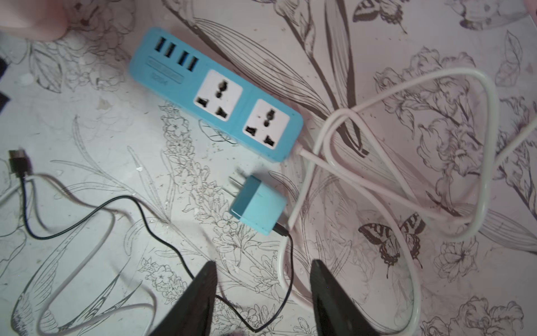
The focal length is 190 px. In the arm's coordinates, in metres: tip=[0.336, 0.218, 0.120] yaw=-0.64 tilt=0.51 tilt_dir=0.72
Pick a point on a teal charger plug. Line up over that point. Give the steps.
Teal charger plug: pixel (258, 205)
Where the gripper would land: (254, 225)
Error right in the image ~ 0.002 m
Error up in the image ~ 0.017 m
Image right, in the arm's axes = (cos(yaw), sin(yaw)) = (cos(-0.64), sin(-0.64)) = (0.802, -0.597)
Image up, in the arm's axes = (-sin(yaw), cos(yaw)) = (0.597, 0.802)
Move = error right * image right + error up * image up = 0.002 * (0.802, -0.597) + 0.017 * (0.597, 0.802) = (0.012, 0.012) m
New position = tip + move = (0.336, 0.218) + (0.012, 0.012) = (0.348, 0.230) m
Distance to move = sqrt(0.012**2 + 0.012**2) = 0.017 m
Lined up to begin with (within 0.02 m)? 0.017 < 0.02, so yes
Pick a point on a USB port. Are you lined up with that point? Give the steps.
USB port: pixel (163, 40)
Where the gripper would land: (254, 225)
Error right in the image ~ -0.084 m
Error up in the image ~ 0.154 m
Image right, in the arm's axes = (cos(yaw), sin(yaw)) = (cos(-0.64), sin(-0.64)) = (0.802, -0.597)
Image up, in the arm's axes = (-sin(yaw), cos(yaw)) = (0.597, 0.802)
Move = error right * image right + error up * image up = -0.084 * (0.802, -0.597) + 0.154 * (0.597, 0.802) = (0.025, 0.174) m
New position = tip + move = (0.336, 0.218) + (0.025, 0.174) = (0.361, 0.392) m
Distance to move = sqrt(0.025**2 + 0.174**2) = 0.176 m
Lined up (within 0.02 m)? 0.176 >= 0.02, so no
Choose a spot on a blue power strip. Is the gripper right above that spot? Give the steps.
Blue power strip: pixel (170, 67)
Where the gripper would land: (254, 225)
Error right in the image ~ -0.076 m
Error up in the image ~ 0.132 m
Image right, in the arm's axes = (cos(yaw), sin(yaw)) = (cos(-0.64), sin(-0.64)) = (0.802, -0.597)
Image up, in the arm's axes = (-sin(yaw), cos(yaw)) = (0.597, 0.802)
Move = error right * image right + error up * image up = -0.076 * (0.802, -0.597) + 0.132 * (0.597, 0.802) = (0.018, 0.151) m
New position = tip + move = (0.336, 0.218) + (0.018, 0.151) = (0.354, 0.369) m
Distance to move = sqrt(0.018**2 + 0.151**2) = 0.152 m
Lined up (within 0.02 m)? 0.152 >= 0.02, so no
